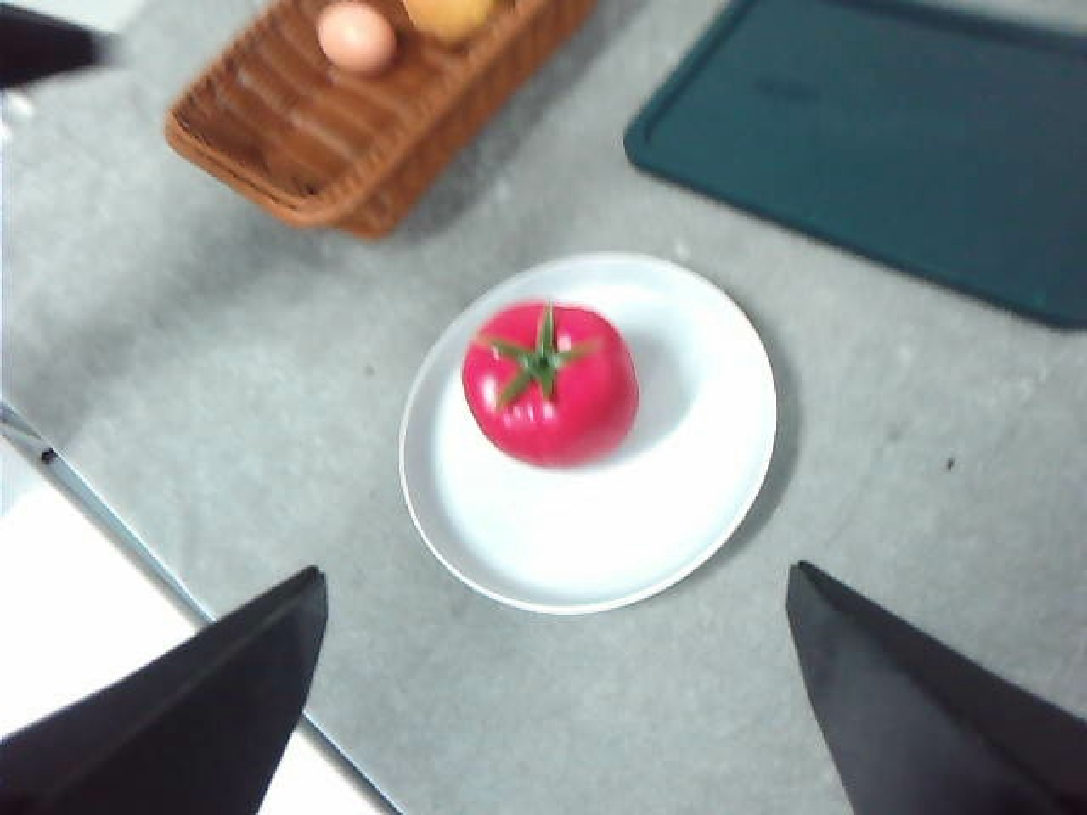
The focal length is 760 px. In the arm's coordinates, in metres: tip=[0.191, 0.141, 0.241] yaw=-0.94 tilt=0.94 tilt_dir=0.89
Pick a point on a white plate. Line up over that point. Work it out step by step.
White plate: pixel (598, 535)
Spot straight below the gripper: (741, 744)
Error right in the picture ~ -0.052 m
Error up in the picture ~ 0.088 m
Picture right, in the arm's axes = (cos(yaw), sin(yaw)) = (cos(-0.94), sin(-0.94)) = (0.590, -0.808)
Picture up, in the arm's axes = (-sin(yaw), cos(yaw)) = (0.808, 0.590)
Move = error right * picture right + error up * picture up = -0.052 * (0.590, -0.808) + 0.088 * (0.808, 0.590) = (0.040, 0.094) m
Target = tip + move = (0.191, 0.141) + (0.040, 0.094) = (0.231, 0.235) m
Distance to move = sqrt(0.040**2 + 0.094**2) = 0.102 m
Already lined up (within 0.02 m)? 0.102 >= 0.02, so no
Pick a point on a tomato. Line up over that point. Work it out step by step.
Tomato: pixel (549, 381)
Spot straight below the gripper: (741, 744)
Error right in the picture ~ -0.056 m
Error up in the picture ~ 0.136 m
Picture right, in the arm's axes = (cos(yaw), sin(yaw)) = (cos(-0.94), sin(-0.94)) = (0.590, -0.808)
Picture up, in the arm's axes = (-sin(yaw), cos(yaw)) = (0.808, 0.590)
Move = error right * picture right + error up * picture up = -0.056 * (0.590, -0.808) + 0.136 * (0.808, 0.590) = (0.077, 0.125) m
Target = tip + move = (0.191, 0.141) + (0.077, 0.125) = (0.268, 0.266) m
Distance to move = sqrt(0.077**2 + 0.125**2) = 0.147 m
Already lined up (within 0.02 m)? 0.147 >= 0.02, so no
